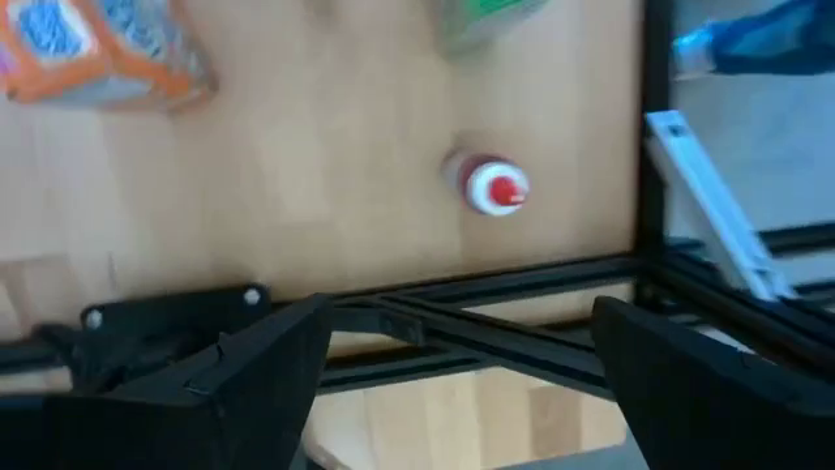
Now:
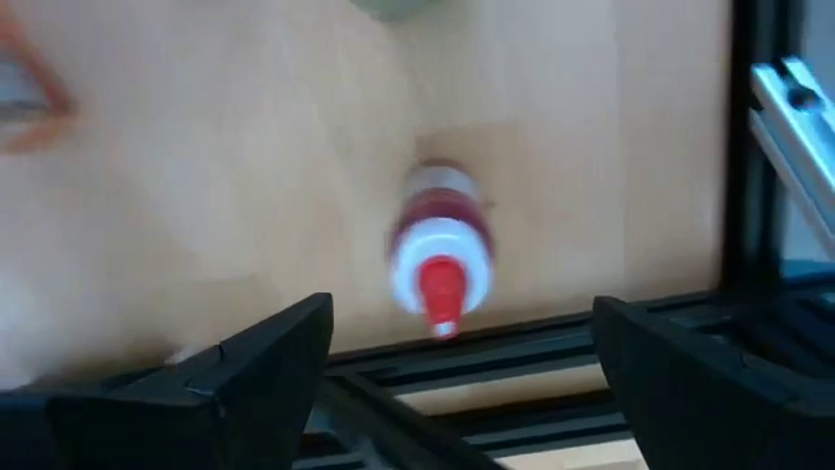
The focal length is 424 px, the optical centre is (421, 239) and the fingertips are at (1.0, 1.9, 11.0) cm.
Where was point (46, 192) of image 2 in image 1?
[181, 145]
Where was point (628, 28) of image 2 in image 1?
[584, 80]
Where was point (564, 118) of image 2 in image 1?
[545, 129]
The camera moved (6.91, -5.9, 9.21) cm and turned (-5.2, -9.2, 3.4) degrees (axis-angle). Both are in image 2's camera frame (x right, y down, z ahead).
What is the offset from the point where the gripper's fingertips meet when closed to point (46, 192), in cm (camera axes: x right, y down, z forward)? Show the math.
Same point in image 1: (181, 145)
Lens distortion: small
Without the rotation = (181, 145) rotated by (5.2, 9.2, -3.4) degrees = (254, 124)
Shift in x = 254 - 46 = 208 px
Pixels from centre = 254 - 421 = -167 px
Depth = (focal length · move right - pixels from centre · move ahead) / shift = (424 · 6.91 - (-167) · 9.21) / 208 = (2929.84 - (-1538.07)) / 208 = 4467.91 / 208 = 21.5 cm
Right of the camera ≈ -19.3 cm
Down from the camera ≈ -2.4 cm
From the fingertips = (right, down, depth) - fingertips = (-19.3, -2.4, 21.5) - (1.0, 1.9, 11.0) = (-20.3, -4.3, 10.5) cm
Is that point where the fingertips would close? no
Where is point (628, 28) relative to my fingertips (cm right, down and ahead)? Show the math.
Same point in image 1: (584, 80)
Lens distortion: small
Without the rotation = (584, 80) rotated by (5.2, 9.2, -3.4) degrees = (665, 6)
Shift in x = 665 - 628 = 37 px
Pixels from centre = 665 - 421 = 244 px
Depth = (focal length · move right - pixels from centre · move ahead) / shift = (424 · 6.91 - 244 · 9.21) / 37 = (2929.84 - 2247.24) / 37 = 682.6 / 37 = 18.4 cm
Right of the camera ≈ 9.1 cm
Down from the camera ≈ -9.3 cm
From the fingertips = (right, down, depth) - fingertips = (9.1, -9.3, 18.4) - (1.0, 1.9, 11.0) = (8.1, -11.2, 7.4) cm
Is that point where the fingertips would close? no
